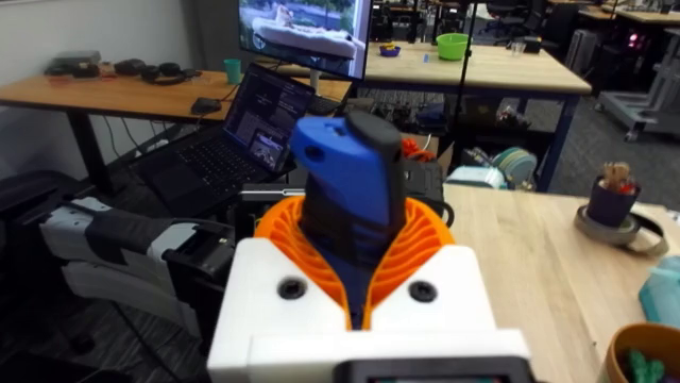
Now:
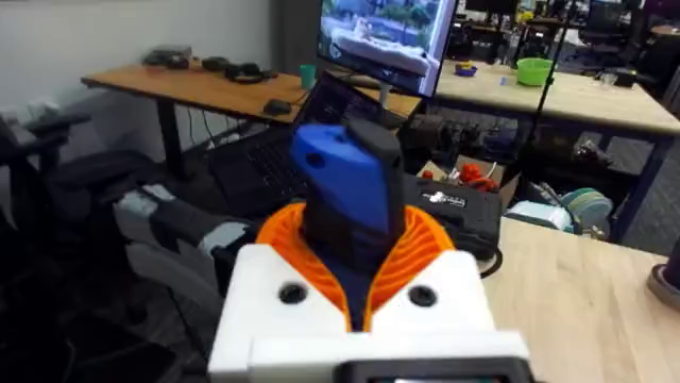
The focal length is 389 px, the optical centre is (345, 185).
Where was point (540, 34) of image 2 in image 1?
[454, 10]
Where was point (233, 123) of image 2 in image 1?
[159, 128]
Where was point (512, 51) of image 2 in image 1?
[430, 29]
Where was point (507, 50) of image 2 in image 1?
[425, 29]
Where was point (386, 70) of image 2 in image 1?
[313, 57]
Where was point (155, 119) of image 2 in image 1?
[69, 134]
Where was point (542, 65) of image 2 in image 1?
[460, 39]
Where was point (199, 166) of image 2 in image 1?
[127, 177]
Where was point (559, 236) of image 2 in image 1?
[496, 194]
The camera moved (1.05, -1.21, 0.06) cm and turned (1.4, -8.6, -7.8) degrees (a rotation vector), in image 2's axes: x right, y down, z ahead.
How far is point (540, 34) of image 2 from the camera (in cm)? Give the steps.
Same point in image 1: (454, 10)
Lens distortion: small
Without the rotation = (454, 10) rotated by (-1.4, 8.6, 7.8) degrees = (542, 32)
Shift in x = 542 - 540 = 2 px, too small to triangulate
Depth by eye ~ 240.0 cm
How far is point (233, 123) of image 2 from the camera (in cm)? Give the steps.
Same point in image 1: (159, 128)
Lens distortion: small
Without the rotation = (159, 128) rotated by (-1.4, 8.6, 7.8) degrees = (235, 121)
Shift in x = 235 - 233 = 2 px, too small to triangulate
Depth by eye ~ 287.6 cm
